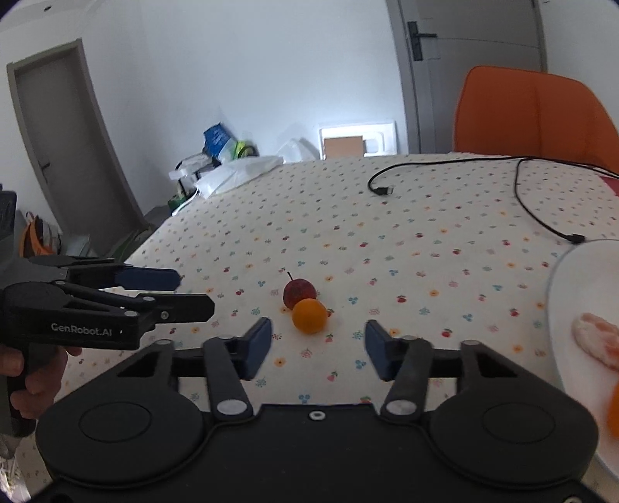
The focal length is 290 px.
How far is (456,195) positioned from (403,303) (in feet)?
0.612

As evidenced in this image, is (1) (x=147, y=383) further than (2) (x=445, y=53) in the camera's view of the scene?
No

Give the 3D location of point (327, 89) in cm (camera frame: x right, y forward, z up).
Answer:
(5.3, 147.5, 95.9)

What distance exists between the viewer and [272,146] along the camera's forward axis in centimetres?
179.7

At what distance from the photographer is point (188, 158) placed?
182.7 centimetres

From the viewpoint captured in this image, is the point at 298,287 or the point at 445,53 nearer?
the point at 298,287

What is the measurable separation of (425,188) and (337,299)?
20.8 centimetres

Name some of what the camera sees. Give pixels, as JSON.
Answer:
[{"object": "peeled segment", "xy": [596, 341]}]

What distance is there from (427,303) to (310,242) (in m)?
0.141

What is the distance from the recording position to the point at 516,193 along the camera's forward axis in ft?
0.876

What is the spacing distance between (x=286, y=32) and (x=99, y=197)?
1.995 metres

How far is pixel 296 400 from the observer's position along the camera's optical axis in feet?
0.527

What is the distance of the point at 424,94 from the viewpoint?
1.313 metres

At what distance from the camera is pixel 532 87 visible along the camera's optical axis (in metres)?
0.455

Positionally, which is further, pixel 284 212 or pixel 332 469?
pixel 284 212

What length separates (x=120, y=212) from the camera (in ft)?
7.117

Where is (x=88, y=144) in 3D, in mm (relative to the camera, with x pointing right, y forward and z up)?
(-1966, 1745, 952)

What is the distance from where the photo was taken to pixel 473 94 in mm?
489
